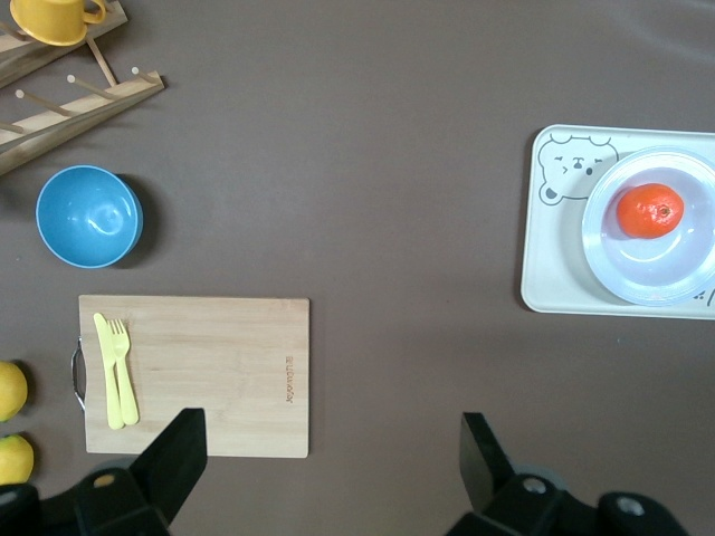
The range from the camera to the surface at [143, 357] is 626 mm.
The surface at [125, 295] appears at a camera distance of 621 mm.
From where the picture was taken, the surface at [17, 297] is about 628 mm away.
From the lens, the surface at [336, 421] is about 650 mm away.
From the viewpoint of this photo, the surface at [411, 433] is 653 mm away.
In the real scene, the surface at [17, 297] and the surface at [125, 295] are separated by 164 mm, point to point.
